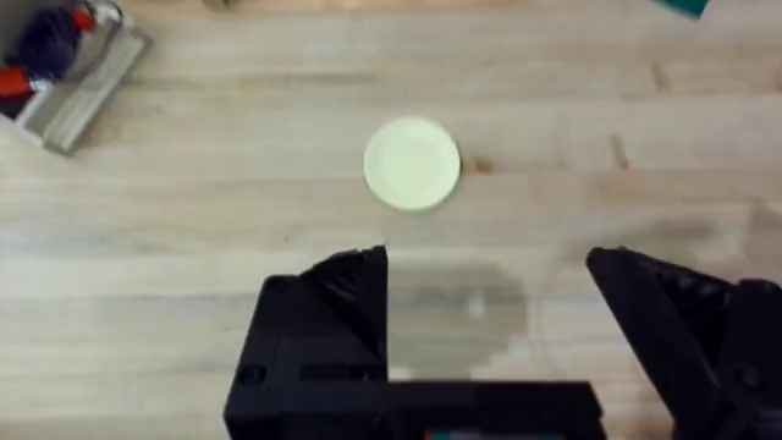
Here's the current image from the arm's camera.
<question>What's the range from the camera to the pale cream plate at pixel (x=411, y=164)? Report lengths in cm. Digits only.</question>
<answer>54.1</answer>
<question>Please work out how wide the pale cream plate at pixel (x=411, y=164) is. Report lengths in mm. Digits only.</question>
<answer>121</answer>
